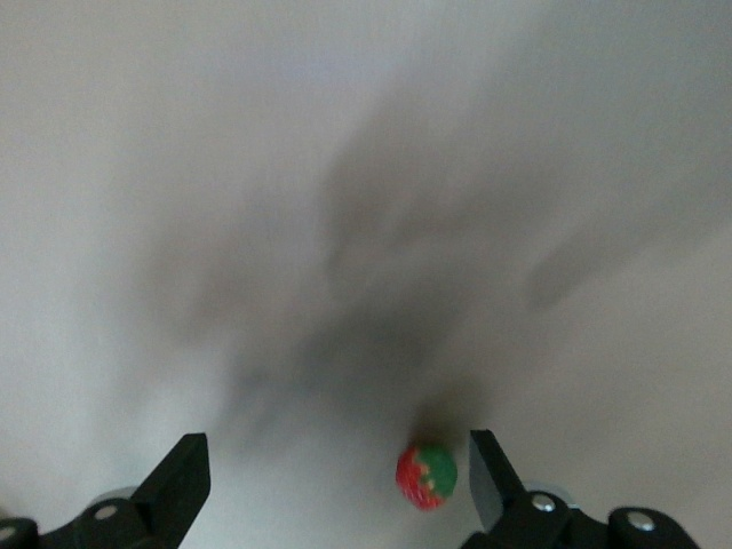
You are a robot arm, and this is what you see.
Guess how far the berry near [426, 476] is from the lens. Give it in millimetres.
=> 212 mm
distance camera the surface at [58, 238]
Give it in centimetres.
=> 21.6 cm
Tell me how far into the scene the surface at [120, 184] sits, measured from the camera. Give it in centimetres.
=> 19.9 cm
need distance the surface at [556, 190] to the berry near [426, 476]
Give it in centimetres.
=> 14.3 cm
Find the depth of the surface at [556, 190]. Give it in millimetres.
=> 170 mm
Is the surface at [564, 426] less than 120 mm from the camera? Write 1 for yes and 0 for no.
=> 0
